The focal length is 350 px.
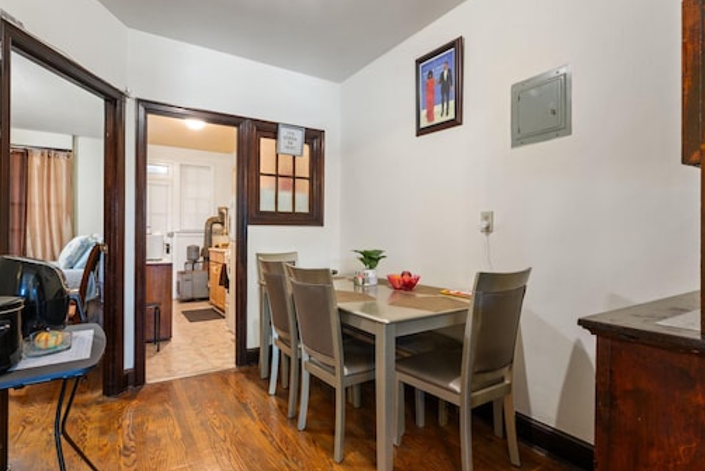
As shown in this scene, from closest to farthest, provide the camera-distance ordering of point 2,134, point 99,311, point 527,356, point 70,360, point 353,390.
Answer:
point 70,360 → point 2,134 → point 527,356 → point 353,390 → point 99,311

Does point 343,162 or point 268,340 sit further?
point 343,162

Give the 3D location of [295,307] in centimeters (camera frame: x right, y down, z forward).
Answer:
(-33, 40, 197)

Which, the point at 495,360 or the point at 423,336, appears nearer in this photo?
the point at 495,360

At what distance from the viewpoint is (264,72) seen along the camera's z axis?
9.90ft

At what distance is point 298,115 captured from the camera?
10.6ft

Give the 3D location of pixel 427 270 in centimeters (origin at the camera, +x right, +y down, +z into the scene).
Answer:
(51, 25, 253)

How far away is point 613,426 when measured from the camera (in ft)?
2.68

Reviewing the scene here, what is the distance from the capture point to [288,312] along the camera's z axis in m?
2.12

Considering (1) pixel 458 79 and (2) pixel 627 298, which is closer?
(2) pixel 627 298

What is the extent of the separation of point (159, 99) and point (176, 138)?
8.91 feet

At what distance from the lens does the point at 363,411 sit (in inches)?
88.3

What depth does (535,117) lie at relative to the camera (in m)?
1.95

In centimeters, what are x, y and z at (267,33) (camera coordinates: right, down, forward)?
(-63, -146, 253)

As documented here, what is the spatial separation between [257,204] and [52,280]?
1.77m

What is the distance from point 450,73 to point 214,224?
458 cm

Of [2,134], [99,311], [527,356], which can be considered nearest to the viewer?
[2,134]

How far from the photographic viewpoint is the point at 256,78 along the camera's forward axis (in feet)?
9.74

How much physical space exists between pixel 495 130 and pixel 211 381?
2.57 meters

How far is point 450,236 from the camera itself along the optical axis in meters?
2.37

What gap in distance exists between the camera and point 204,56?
271cm

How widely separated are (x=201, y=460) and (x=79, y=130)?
4.57 meters

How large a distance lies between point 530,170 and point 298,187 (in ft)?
6.40
